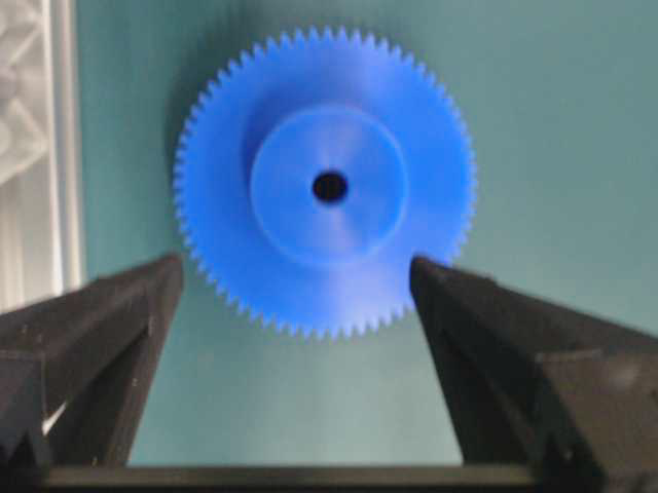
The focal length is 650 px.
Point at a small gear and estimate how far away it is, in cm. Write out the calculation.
Pixel: (327, 185)
Edges: (220, 293), (424, 68)
Size in pixels = sqrt((424 - 220)^2 + (293 - 68)^2) = 304 px
True size ≈ 9.2 cm
Distance from the camera = focal length * true size / size in pixels = 650 * 9.2 / 304 = 19.7 cm
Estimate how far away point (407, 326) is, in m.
0.219
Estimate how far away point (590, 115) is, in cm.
22.6
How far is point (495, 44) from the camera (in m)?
0.226
